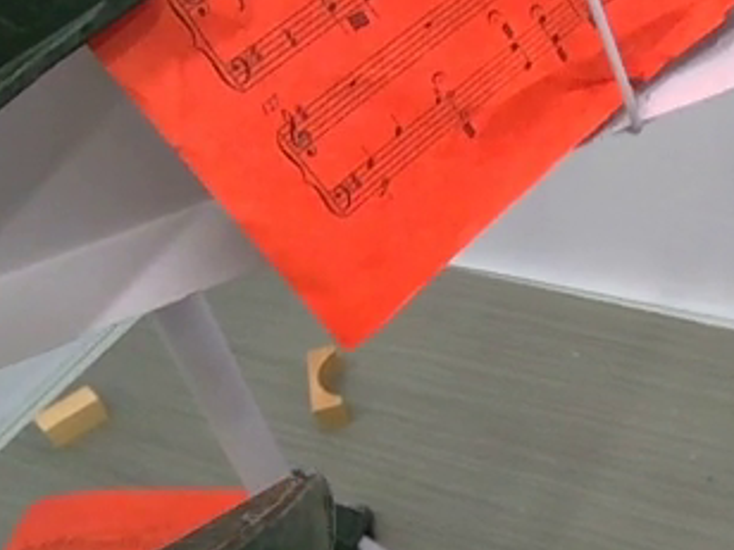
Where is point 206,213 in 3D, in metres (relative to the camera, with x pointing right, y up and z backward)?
(-0.042, 0.016, -0.307)

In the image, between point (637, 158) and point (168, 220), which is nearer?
point (168, 220)

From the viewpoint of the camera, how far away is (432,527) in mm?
761

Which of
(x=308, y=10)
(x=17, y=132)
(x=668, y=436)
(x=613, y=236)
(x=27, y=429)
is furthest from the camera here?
(x=27, y=429)

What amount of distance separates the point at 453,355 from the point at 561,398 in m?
0.11

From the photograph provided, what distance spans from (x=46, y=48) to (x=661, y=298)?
0.74m

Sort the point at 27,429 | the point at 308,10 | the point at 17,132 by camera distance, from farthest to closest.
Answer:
the point at 27,429
the point at 17,132
the point at 308,10

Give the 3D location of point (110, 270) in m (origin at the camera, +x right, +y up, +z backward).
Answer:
(-0.066, 0.000, -0.303)

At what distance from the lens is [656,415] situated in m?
0.79

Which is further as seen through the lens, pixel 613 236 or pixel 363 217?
pixel 613 236

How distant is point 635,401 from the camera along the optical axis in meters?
0.81

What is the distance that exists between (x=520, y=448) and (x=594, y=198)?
22.7 centimetres

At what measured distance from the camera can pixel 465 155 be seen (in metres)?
0.28

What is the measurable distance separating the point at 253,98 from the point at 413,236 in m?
0.05

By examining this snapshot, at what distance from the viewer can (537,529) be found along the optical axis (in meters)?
0.73

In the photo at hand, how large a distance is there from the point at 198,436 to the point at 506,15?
26.97 inches

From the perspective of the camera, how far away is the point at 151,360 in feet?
3.28

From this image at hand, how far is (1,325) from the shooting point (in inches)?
11.82

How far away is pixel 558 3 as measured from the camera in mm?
275

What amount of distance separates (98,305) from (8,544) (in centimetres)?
63.3

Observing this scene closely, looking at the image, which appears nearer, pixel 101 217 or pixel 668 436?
pixel 101 217

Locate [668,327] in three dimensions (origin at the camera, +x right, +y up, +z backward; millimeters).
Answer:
(258, -43, -860)

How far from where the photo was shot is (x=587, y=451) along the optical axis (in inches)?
30.58
